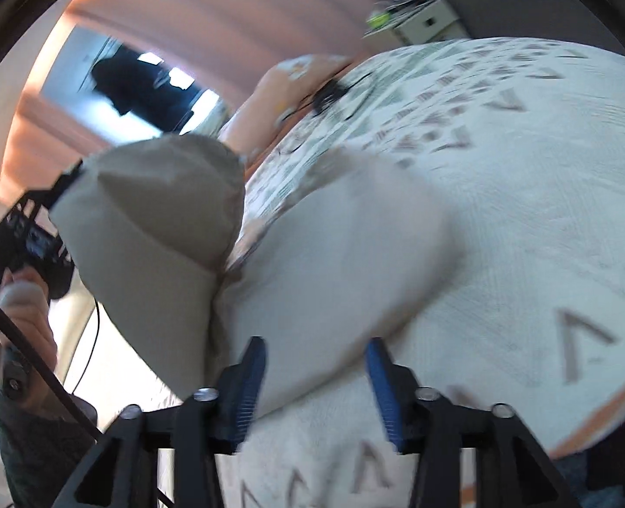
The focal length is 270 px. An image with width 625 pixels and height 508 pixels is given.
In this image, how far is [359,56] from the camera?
119.7 centimetres

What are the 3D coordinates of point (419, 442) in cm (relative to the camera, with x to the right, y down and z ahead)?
(3.1, 5.4, 6.1)

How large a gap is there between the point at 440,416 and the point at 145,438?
9.1 centimetres

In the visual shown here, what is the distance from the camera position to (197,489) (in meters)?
0.040

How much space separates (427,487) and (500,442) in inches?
1.12

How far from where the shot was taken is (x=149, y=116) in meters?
1.447

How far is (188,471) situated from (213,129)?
1.733 meters

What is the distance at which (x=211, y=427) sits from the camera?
0.066 metres

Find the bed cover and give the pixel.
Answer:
(537,199)

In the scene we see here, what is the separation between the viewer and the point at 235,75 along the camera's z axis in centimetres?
121.0

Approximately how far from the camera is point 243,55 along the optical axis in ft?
3.785

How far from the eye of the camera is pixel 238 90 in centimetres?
125.6

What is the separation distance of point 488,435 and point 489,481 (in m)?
0.017

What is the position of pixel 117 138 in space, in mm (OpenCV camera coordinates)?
(-1190, -737, 1262)

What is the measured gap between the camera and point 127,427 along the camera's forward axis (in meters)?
0.057

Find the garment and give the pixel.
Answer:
(328, 251)
